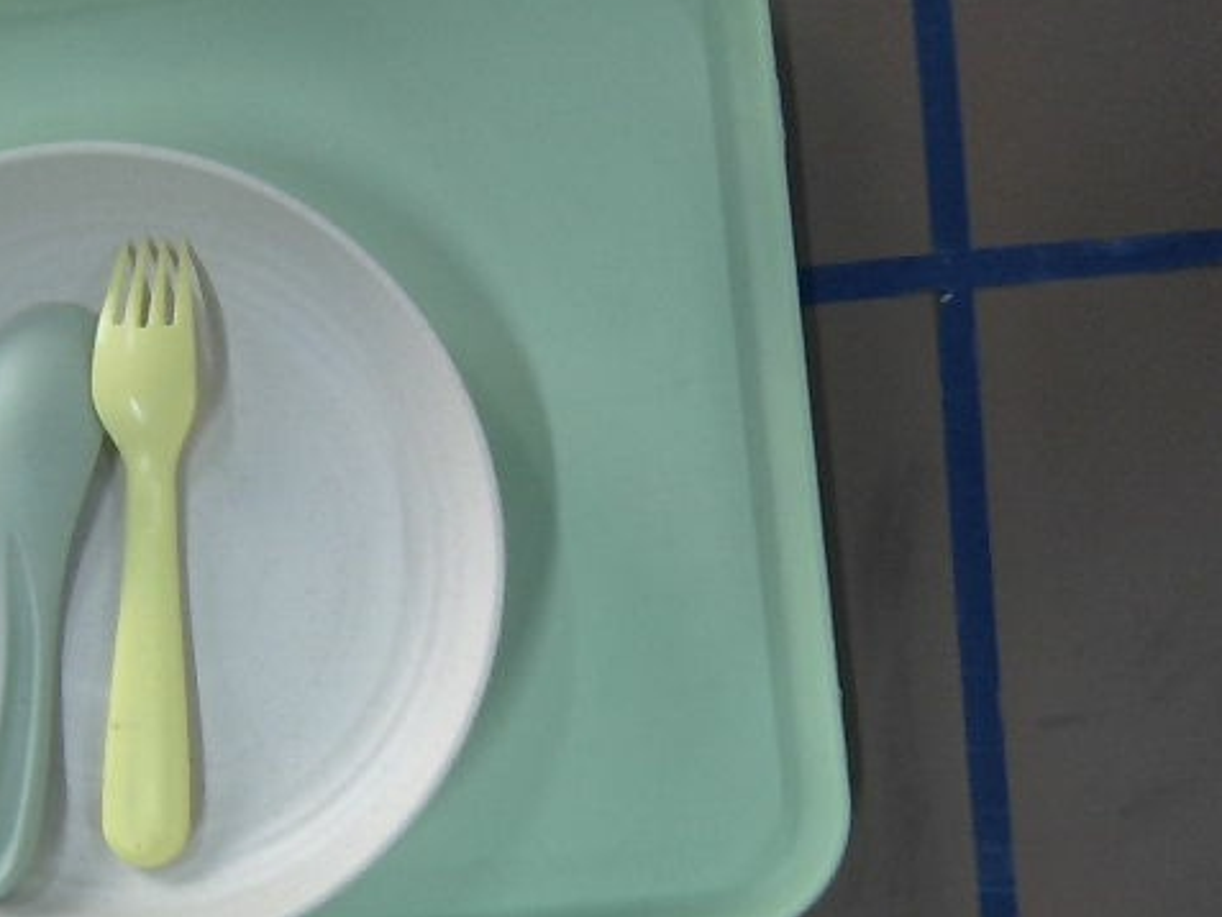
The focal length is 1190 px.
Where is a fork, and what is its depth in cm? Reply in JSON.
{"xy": [154, 644], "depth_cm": 30.8}
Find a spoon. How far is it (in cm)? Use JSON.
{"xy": [21, 623], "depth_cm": 30.5}
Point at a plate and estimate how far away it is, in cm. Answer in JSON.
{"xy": [329, 544], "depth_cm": 31.0}
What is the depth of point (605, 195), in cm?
30.8
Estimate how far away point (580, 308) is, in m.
0.31
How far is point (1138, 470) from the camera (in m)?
0.30
